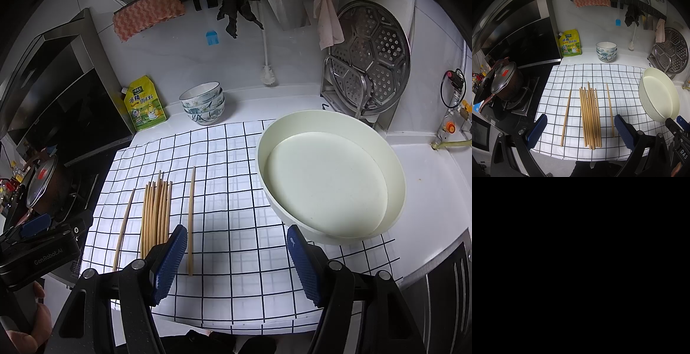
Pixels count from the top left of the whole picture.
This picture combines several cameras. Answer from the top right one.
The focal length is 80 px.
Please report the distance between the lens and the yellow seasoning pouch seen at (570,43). Approx. 46.6 centimetres.
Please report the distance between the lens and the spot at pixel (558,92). Approx. 36.6 centimetres.
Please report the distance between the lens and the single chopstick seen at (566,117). Approx. 30.1 centimetres.
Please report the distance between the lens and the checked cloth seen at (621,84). Approx. 36.5 centimetres.
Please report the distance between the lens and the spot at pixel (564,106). Approx. 33.0 centimetres.
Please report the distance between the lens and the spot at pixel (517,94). Approx. 31.6 centimetres.
